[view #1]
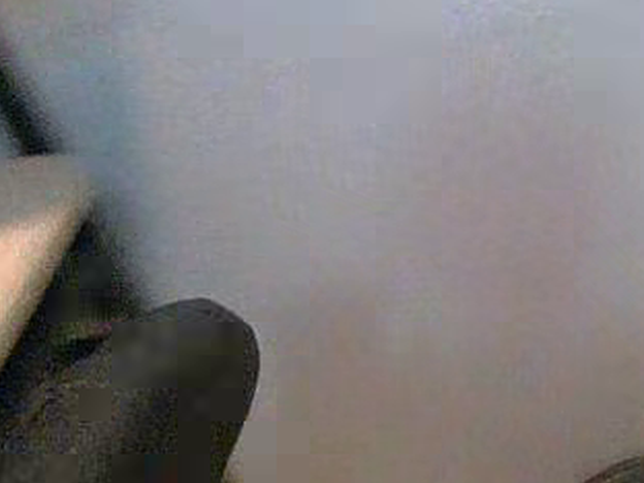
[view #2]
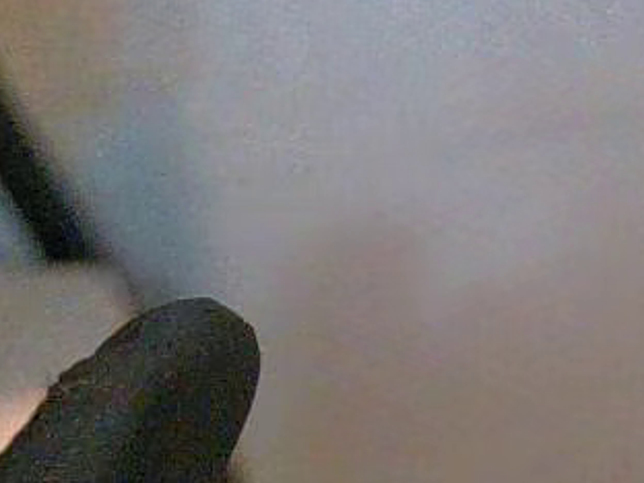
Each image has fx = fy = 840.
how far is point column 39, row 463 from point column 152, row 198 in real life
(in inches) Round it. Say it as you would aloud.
fourteen inches
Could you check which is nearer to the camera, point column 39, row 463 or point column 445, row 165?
point column 39, row 463
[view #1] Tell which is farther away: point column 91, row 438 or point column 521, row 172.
point column 521, row 172
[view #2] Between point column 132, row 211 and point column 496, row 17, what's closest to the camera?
point column 496, row 17
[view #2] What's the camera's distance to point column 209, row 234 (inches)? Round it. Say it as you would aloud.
seventeen inches
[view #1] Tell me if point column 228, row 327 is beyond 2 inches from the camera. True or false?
true
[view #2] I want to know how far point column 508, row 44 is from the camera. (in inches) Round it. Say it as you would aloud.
fourteen inches
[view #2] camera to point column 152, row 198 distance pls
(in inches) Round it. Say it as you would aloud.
sixteen inches
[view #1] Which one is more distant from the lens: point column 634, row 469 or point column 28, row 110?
point column 634, row 469
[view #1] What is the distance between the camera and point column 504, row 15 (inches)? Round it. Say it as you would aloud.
twenty-one inches
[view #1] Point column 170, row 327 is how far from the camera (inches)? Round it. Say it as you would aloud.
four inches
